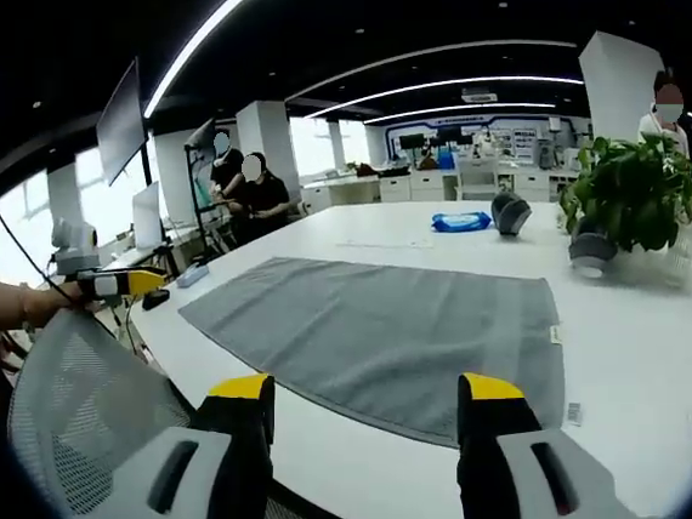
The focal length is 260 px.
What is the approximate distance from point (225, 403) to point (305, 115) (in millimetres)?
6473

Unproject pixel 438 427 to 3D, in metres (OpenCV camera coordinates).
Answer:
(0.083, 0.155, 0.187)

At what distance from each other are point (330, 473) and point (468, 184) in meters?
2.878

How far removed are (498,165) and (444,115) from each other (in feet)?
14.263

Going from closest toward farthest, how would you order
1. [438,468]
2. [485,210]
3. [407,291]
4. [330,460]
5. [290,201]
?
[438,468] < [330,460] < [407,291] < [485,210] < [290,201]

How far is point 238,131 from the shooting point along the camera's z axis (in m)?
4.340

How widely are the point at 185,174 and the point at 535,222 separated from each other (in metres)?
5.158

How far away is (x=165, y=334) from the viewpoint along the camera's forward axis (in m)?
0.426

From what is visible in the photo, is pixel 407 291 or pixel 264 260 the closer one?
pixel 407 291

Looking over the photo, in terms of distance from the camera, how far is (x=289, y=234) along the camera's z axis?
3.340 ft

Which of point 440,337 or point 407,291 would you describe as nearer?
point 440,337

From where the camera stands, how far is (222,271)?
29.22 inches

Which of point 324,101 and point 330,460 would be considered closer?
point 330,460

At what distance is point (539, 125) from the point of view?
439.9 cm

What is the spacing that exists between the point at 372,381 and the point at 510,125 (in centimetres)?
704.0

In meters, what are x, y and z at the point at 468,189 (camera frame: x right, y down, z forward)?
(1.316, -0.767, 2.490)

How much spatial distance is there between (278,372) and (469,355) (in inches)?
9.29

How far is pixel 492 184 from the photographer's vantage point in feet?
7.712

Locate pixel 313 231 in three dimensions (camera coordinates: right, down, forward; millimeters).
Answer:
(-126, -112, 994)

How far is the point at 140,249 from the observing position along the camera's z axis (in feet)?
2.730

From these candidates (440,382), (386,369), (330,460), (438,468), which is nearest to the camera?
(438,468)

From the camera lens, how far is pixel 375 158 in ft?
20.597

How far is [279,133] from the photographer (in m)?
4.443
